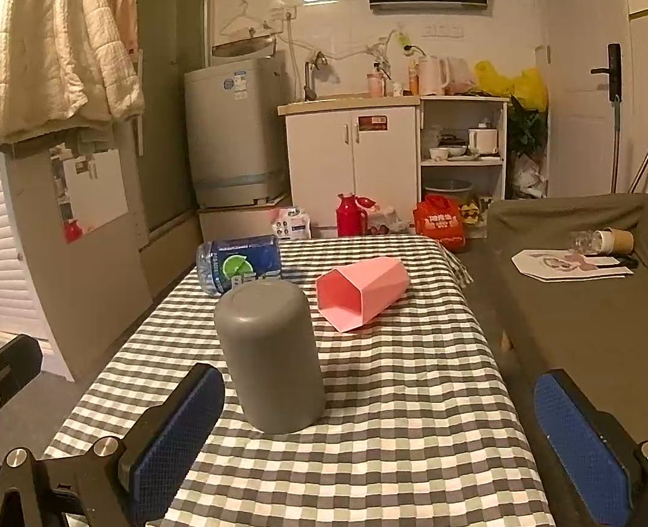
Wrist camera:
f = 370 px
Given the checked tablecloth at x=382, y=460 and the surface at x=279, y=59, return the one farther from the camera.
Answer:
The surface at x=279, y=59
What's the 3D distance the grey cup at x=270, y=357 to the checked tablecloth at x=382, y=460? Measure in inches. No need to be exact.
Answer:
4 inches
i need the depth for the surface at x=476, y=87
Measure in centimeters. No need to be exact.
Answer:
183 centimeters
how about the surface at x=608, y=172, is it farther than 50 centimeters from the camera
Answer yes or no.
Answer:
Yes
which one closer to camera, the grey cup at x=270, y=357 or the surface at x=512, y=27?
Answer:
The grey cup at x=270, y=357
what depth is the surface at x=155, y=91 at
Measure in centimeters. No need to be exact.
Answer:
166 centimeters
